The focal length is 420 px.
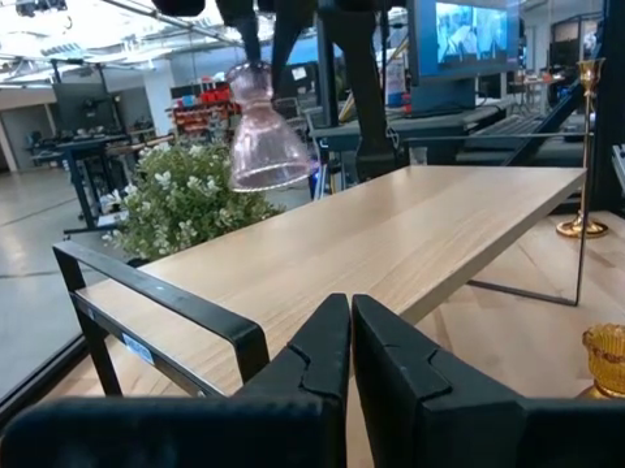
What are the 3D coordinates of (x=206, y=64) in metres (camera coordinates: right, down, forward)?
(-0.885, -1.414, 3.506)

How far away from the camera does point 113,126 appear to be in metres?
3.535

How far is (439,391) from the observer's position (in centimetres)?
5.9

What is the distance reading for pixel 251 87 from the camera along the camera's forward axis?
0.970ft

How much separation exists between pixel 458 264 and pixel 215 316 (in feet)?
0.477

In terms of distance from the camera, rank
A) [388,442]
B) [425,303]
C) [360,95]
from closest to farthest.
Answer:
[388,442]
[425,303]
[360,95]

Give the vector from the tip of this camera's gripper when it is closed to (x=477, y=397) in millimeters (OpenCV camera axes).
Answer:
(13, 2, -52)

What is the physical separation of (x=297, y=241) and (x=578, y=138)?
66.9cm

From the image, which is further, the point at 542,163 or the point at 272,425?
the point at 542,163

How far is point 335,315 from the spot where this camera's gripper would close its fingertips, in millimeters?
19

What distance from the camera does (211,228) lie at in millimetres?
440

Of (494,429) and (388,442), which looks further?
(388,442)

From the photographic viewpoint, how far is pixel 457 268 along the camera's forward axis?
0.235 metres

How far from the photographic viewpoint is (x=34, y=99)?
3764 millimetres

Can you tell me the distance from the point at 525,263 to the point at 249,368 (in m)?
0.528

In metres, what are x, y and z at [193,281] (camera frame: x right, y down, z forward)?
(-0.077, 0.031, 0.273)

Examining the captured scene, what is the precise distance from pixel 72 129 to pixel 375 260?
379.7 cm

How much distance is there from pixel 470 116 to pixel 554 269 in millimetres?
590

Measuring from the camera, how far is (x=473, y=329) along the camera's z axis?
453 mm

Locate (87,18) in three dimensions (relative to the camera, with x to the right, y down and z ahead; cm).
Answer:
(-182.3, -174.8, 339.5)

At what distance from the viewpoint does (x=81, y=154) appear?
3315 mm

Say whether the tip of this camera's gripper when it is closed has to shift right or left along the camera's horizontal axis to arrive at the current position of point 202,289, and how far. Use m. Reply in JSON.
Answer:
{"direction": "left", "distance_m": 0.078}

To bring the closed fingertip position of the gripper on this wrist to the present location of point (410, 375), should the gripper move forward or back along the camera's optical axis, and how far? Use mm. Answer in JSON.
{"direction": "back", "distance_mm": 45}

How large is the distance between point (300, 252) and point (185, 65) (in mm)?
3677

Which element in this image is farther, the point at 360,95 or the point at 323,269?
the point at 360,95

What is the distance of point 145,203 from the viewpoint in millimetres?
458

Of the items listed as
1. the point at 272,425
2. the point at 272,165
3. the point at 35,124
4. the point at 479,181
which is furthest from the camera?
the point at 35,124
